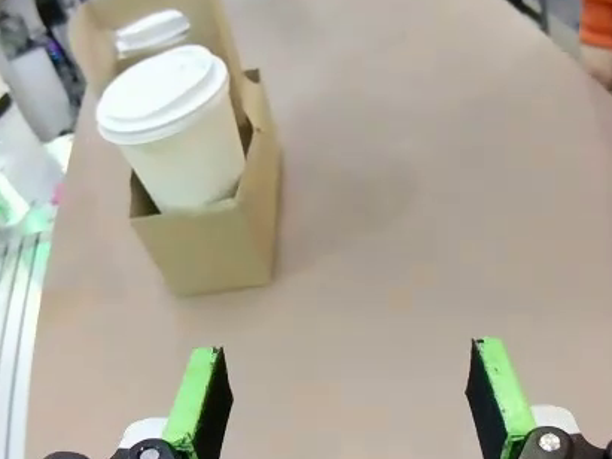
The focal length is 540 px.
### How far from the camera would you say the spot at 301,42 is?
26.9 in

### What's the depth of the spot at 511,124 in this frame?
19.5 in

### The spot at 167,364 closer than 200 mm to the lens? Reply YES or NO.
NO

